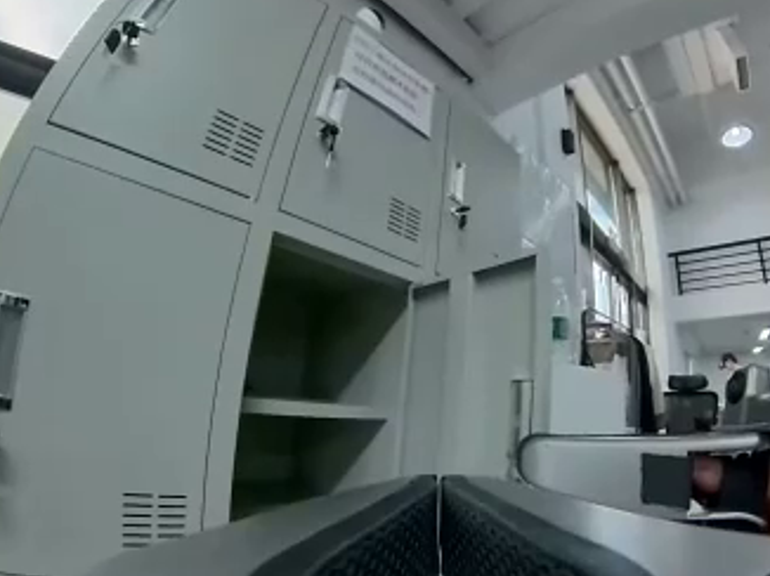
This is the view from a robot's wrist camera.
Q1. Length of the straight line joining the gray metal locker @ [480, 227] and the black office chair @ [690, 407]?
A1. approximately 288.4 centimetres

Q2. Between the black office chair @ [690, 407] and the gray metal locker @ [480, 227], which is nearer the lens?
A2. the gray metal locker

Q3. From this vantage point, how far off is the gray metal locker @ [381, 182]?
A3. approximately 56.2 centimetres

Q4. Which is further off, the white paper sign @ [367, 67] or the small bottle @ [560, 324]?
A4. the small bottle

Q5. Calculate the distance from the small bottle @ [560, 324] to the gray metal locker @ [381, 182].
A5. approximately 57.7 centimetres

